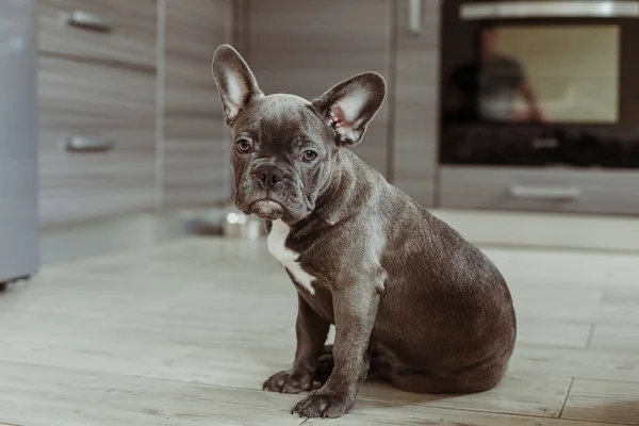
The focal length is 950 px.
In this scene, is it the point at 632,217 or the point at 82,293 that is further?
the point at 632,217

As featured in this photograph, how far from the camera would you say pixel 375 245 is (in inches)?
60.1

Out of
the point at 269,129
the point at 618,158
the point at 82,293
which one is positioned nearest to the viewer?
the point at 269,129

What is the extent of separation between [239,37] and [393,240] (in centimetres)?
246

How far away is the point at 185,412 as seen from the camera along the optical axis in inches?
58.8

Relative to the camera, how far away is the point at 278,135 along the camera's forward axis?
145 centimetres

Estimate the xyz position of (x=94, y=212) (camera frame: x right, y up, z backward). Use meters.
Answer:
(-0.73, 0.00, -3.07)

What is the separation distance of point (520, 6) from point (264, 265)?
1332 mm

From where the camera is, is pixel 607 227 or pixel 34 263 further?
pixel 607 227

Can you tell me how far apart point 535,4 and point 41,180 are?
6.03 ft

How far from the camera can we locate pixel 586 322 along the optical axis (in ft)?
7.43

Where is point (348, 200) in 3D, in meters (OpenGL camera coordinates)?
(0.05, 0.02, -1.53)

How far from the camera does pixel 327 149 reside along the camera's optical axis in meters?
1.48

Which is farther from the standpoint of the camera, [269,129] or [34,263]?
[34,263]

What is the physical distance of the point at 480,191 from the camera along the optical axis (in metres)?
3.55

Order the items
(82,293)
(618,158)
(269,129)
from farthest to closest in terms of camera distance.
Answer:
1. (618,158)
2. (82,293)
3. (269,129)

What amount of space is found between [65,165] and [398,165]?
1319mm

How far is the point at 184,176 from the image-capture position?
12.0ft

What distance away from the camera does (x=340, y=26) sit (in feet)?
12.1

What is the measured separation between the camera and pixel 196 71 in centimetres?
371

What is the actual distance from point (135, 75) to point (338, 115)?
1.91 m

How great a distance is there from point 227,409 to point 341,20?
2.43 meters

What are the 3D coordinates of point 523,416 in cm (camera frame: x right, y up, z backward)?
(32, -32, -149)
